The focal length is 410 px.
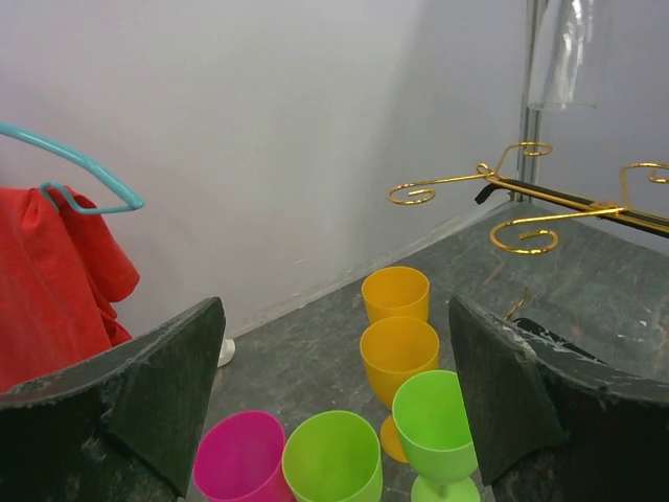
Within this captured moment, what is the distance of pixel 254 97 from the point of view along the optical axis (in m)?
0.588

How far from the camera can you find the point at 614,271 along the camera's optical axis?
2.310ft

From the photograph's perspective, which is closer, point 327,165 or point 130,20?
point 130,20

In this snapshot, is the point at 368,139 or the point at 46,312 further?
the point at 368,139

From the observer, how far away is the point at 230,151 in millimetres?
602

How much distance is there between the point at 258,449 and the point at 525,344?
0.379 m

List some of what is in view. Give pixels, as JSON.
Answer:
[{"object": "glass bowl", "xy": [558, 53]}]

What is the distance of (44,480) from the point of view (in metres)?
0.061

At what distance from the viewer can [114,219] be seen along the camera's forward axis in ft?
1.851

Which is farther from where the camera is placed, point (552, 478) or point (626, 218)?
point (626, 218)

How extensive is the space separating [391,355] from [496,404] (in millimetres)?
387

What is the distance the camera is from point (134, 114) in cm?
52.6

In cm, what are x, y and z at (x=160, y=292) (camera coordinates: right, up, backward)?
(-28.2, -6.6, -63.6)

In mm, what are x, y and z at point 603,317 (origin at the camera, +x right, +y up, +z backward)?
(405, -103, -623)

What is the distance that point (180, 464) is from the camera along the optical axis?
0.107 m

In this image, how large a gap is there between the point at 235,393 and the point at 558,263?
609 millimetres

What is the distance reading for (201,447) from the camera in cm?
36.9

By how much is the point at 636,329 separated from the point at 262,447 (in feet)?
1.810
